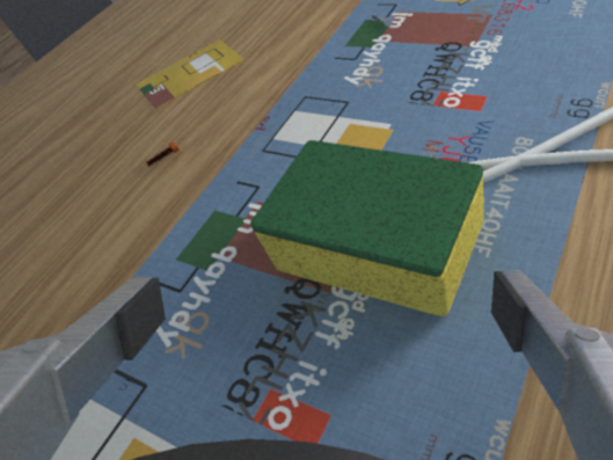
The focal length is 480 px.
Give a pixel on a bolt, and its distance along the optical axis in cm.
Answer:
(163, 153), 36.0 cm

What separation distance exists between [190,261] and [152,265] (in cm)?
2.5

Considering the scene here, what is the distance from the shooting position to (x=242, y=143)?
35.0 cm

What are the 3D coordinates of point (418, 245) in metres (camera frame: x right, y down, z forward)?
(0.047, 0.006, 0.198)

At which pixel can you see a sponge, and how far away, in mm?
(374,223), 213 mm

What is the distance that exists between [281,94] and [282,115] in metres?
0.028

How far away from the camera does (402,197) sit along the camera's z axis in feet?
0.713

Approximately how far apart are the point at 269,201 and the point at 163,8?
40.1cm

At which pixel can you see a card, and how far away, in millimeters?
(188, 73), 437 millimeters

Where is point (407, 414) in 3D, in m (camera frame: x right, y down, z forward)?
(0.042, 0.077, 0.194)

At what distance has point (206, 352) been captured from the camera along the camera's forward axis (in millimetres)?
245

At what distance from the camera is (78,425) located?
9.48 inches

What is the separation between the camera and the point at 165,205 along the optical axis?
0.330 meters

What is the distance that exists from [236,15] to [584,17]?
1.033ft

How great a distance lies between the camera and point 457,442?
0.181m

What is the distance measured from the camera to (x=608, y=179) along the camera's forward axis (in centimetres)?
23.7

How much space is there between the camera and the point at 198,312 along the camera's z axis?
0.863 ft
